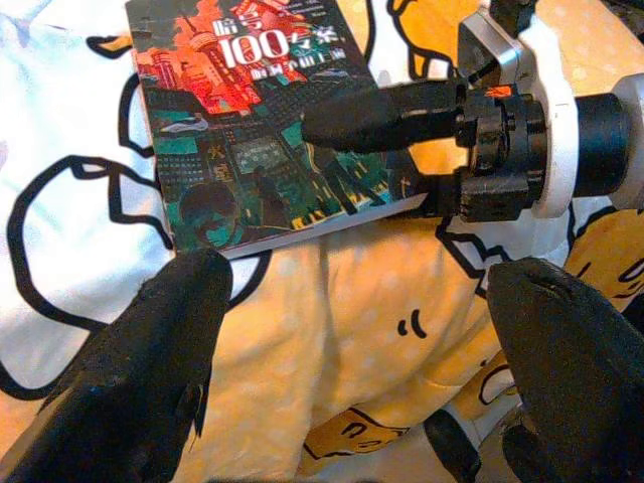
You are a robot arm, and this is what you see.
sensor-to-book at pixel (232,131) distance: 243 millimetres.
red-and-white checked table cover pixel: Not in frame.
